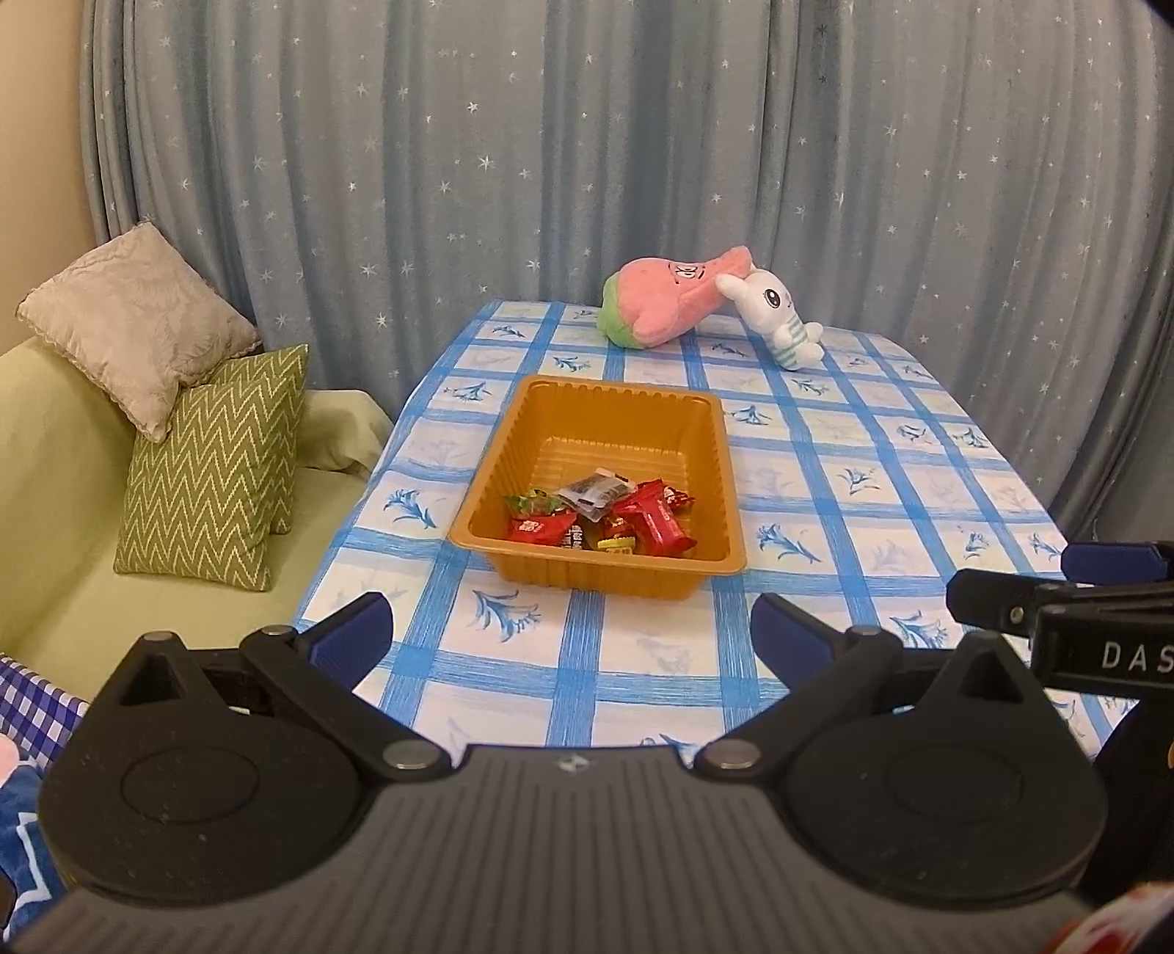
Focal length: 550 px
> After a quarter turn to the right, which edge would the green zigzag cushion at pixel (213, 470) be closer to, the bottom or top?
top
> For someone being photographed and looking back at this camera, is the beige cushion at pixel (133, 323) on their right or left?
right
